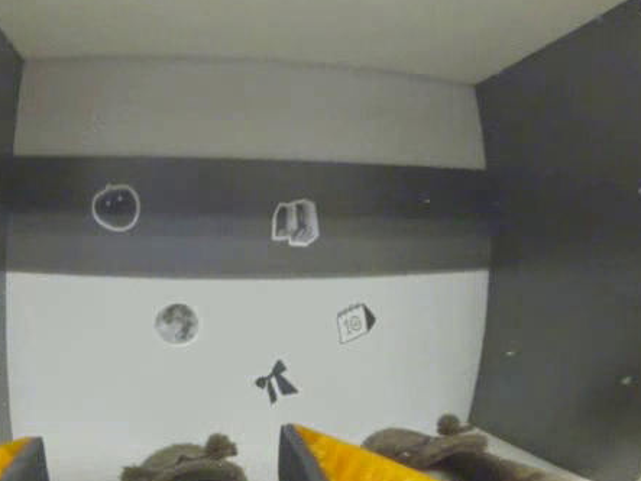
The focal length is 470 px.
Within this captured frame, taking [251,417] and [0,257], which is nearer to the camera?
[0,257]

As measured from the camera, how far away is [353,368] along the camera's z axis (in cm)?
48.3

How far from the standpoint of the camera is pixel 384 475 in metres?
0.120

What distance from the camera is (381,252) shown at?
49.1 cm

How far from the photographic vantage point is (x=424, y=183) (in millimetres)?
511

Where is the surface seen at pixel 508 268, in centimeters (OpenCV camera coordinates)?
(22.1, 3.9, 50.4)

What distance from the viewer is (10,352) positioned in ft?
1.163

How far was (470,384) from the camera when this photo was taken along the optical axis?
1.772ft

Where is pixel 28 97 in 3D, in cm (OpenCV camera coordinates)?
(-27.2, -15.8, 35.8)

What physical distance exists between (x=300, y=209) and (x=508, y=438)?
1.243 feet

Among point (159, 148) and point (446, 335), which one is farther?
point (446, 335)

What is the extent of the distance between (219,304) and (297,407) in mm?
154

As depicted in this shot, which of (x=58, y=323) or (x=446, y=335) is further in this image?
(x=446, y=335)

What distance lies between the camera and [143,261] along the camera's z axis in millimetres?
404

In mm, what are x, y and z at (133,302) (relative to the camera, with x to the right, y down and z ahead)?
(-170, 68, 401)

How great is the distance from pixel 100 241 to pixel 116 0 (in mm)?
246

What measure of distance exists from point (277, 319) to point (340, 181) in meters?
0.168

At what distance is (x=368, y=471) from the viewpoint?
0.123 m

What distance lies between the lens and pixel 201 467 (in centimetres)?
25.3

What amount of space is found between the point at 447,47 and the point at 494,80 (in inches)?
4.05

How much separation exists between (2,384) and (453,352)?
0.486 m
